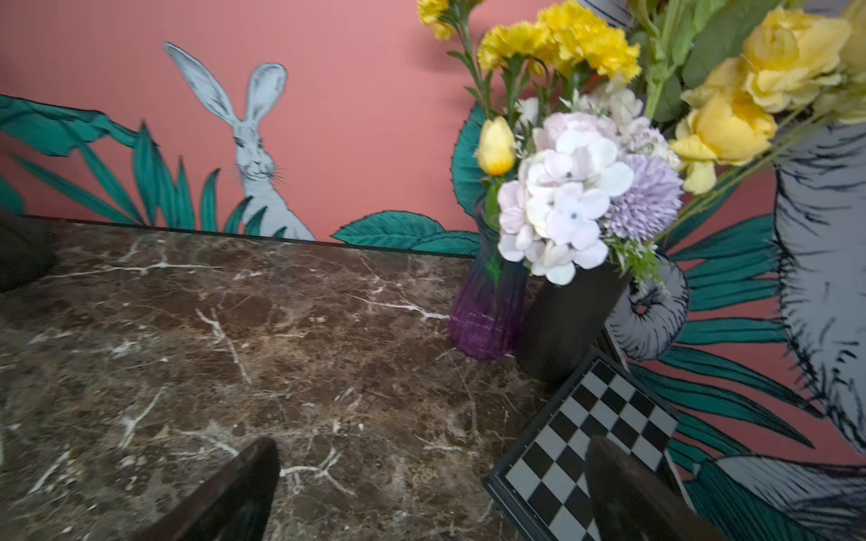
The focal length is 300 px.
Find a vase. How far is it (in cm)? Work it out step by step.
Location: (488, 303)
Opposite edges: (468, 275), (525, 288)
Apparent size = √((525 - 468)² + (288 - 275)²) = 58 px
True size ≈ 7.5 cm
Distance from the camera = focal length · true size / apparent size = 300 · 7.5 / 58 = 38.8 cm
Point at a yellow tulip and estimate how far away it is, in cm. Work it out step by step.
Location: (497, 138)
Opposite edges: (478, 146), (513, 146)
Apparent size = 513 - 478 = 35 px
True size ≈ 3.0 cm
Distance from the camera = focal length · true size / apparent size = 300 · 3.0 / 35 = 25.7 cm
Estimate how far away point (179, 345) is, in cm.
43.7
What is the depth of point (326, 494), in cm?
33.6
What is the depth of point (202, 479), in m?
0.33
